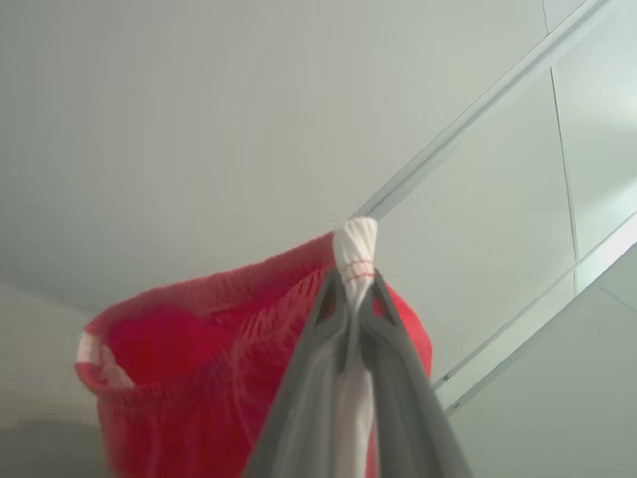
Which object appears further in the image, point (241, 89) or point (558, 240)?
point (558, 240)

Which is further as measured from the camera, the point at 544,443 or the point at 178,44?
the point at 544,443

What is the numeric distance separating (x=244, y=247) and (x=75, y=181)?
283 millimetres

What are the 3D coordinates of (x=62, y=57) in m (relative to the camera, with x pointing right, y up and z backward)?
(-0.318, 0.226, -0.437)

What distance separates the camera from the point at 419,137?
69.6 cm

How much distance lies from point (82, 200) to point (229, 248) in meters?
0.239

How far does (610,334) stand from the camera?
105.1cm

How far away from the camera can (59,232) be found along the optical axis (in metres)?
0.540

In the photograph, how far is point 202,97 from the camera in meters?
0.516

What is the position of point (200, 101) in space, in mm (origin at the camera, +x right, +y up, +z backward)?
(-175, 205, -518)

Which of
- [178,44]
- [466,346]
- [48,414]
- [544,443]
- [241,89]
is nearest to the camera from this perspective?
[48,414]

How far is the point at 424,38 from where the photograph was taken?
0.589 meters

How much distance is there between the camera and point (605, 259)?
1.191m

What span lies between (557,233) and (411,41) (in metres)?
0.935

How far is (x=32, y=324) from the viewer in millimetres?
294

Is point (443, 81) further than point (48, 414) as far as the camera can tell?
Yes

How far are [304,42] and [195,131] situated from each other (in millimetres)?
221

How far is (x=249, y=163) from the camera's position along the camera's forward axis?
23.37 inches

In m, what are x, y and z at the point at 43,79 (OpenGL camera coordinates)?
(-0.344, 0.200, -0.441)

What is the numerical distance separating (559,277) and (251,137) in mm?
1375

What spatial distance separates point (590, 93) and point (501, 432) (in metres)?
1.142

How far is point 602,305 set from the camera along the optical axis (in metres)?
1.104

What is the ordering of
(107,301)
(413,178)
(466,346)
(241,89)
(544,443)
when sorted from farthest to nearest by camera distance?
(466,346) → (544,443) → (413,178) → (107,301) → (241,89)
